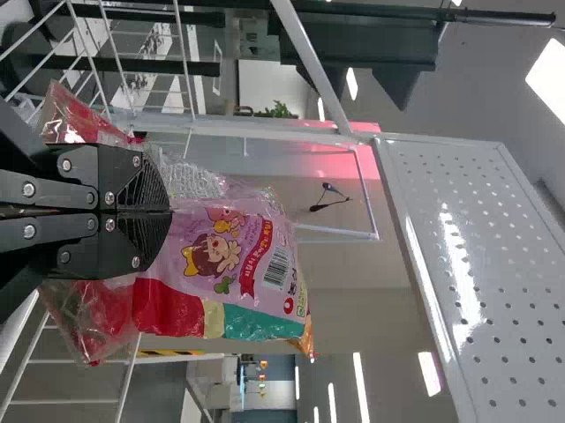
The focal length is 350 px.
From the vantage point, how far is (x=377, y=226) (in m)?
1.685

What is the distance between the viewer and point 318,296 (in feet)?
4.850

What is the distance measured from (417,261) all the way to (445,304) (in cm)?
4.7

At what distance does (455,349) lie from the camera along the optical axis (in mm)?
290

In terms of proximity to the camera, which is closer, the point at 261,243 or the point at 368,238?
the point at 261,243

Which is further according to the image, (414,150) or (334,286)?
(334,286)

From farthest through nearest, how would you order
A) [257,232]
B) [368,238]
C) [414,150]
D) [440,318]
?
[368,238]
[414,150]
[440,318]
[257,232]

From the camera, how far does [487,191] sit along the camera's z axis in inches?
16.60

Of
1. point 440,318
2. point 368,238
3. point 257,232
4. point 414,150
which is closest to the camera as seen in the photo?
point 257,232

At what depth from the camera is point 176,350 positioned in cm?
193.2

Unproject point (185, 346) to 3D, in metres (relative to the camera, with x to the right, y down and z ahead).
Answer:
(-0.547, 0.751, 1.883)

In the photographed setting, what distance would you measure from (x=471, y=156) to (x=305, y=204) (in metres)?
1.295

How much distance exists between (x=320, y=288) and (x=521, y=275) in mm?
1129

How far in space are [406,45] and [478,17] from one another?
0.308 meters

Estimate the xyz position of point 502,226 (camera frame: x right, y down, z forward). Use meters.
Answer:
(0.242, 0.019, 0.387)

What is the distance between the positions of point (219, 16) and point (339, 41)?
0.669m

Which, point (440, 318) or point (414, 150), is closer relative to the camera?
point (440, 318)

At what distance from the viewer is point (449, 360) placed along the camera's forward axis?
11.11 inches

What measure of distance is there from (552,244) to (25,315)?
51.5 centimetres

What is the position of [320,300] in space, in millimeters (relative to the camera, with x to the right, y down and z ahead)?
(146, 400, 1513)

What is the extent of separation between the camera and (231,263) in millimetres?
211

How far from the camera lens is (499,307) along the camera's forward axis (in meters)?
0.319

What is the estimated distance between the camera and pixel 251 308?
21.7 centimetres
